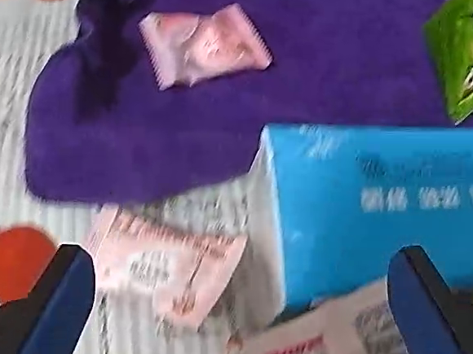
- Compared with the pink sachet at pixel (192, 48), does the blue tissue pack need the focus ring turned more toward infinity?
A. yes
B. no
- B
- A tight bounding box around the pink sachet at pixel (192, 48) must grow to also include the blue tissue pack. Which side edge has to be pushed outward, the left or right one?
A. right
B. left
- A
- Suppose the pink packet at pixel (183, 272) stays put and the blue tissue pack is blown away from it. Would the blue tissue pack drift to the right in the photo?
A. yes
B. no
- A
- If the image is revealed gradually from the bottom up, which of the blue tissue pack or the pink packet at pixel (183, 272) appears last?
A. the blue tissue pack
B. the pink packet
- A
- Taking image rows numbered from the top, is the row of the pink sachet at pixel (192, 48) minus the row of the blue tissue pack negative or positive?
A. positive
B. negative
- B
